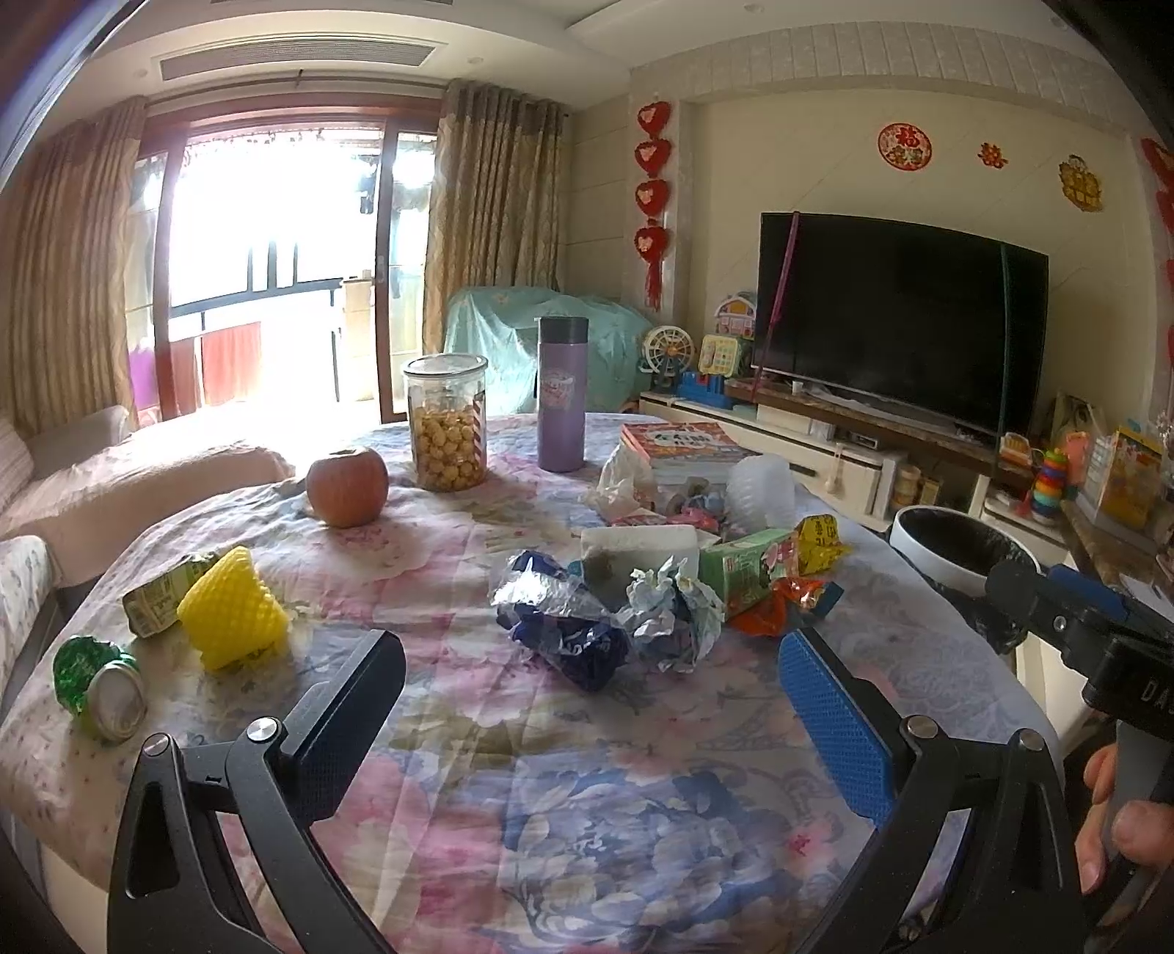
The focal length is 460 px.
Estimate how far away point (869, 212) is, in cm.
125.6
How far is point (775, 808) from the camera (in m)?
0.192
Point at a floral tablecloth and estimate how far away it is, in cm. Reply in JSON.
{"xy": [587, 822], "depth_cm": 19.1}
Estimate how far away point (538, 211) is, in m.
2.227
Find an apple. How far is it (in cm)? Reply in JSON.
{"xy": [347, 486], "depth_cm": 43.8}
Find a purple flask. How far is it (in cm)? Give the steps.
Position in the image: (560, 392)
Edges: (537, 394), (585, 394)
Size in the image = 585 − 537 = 48 px
True size ≈ 6.3 cm
Distance from the camera = focal length × true size / size in the image = 460 × 6.3 / 48 = 60.4 cm
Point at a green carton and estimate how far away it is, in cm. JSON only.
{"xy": [745, 569], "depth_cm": 33.8}
